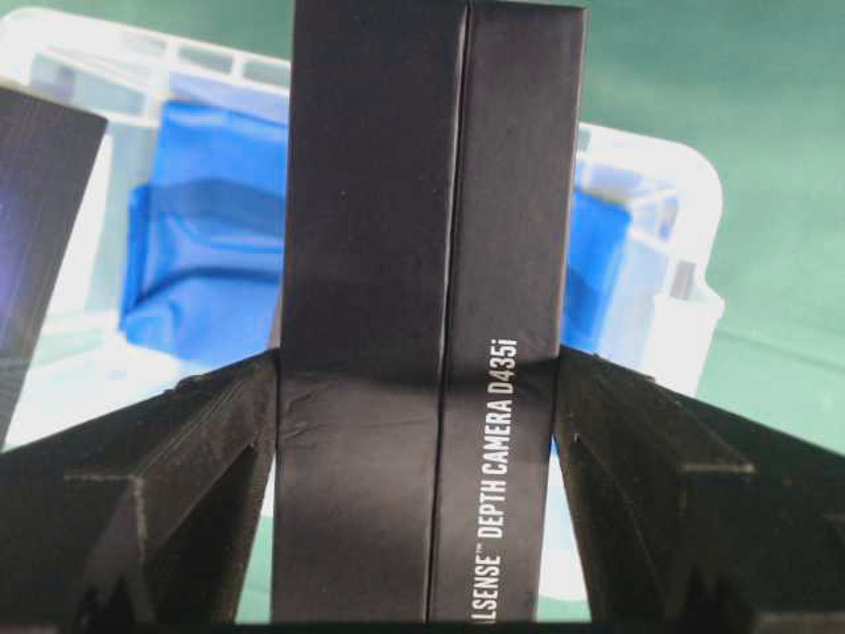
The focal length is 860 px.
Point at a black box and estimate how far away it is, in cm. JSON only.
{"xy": [432, 115], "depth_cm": 13.8}
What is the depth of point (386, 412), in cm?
14.6
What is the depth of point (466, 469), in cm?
15.0
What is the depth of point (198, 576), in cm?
12.0
